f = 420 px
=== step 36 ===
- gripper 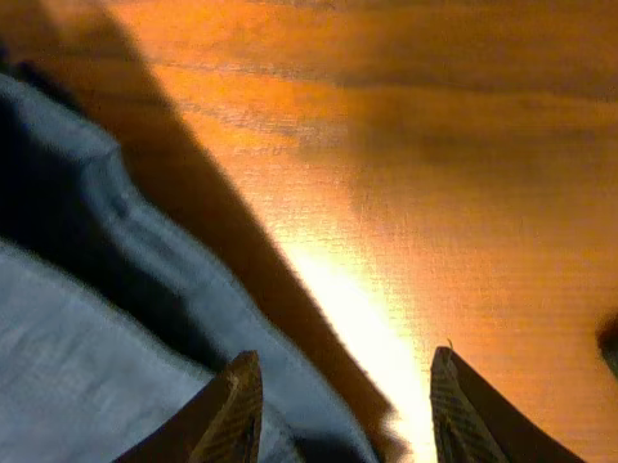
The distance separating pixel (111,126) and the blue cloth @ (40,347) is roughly 89 millimetres.
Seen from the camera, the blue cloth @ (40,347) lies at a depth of 168 millimetres.
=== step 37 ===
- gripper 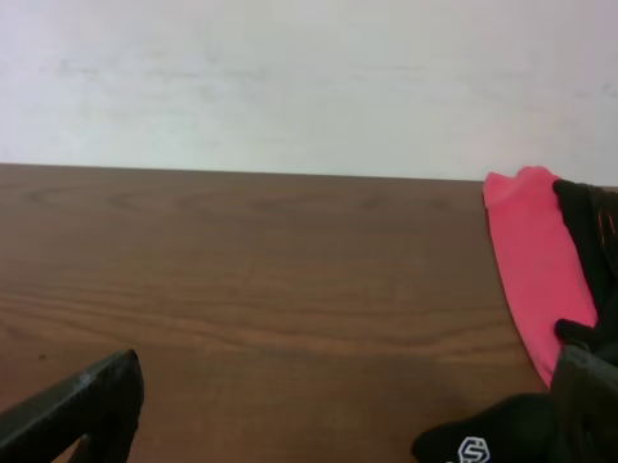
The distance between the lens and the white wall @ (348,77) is 523 millimetres.
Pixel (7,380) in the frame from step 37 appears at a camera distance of 312 millimetres.
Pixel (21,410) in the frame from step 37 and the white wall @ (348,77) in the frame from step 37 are 513 millimetres apart.
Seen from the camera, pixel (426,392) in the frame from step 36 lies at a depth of 167 millimetres.
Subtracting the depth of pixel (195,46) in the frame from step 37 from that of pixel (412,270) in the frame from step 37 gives -132 millimetres.
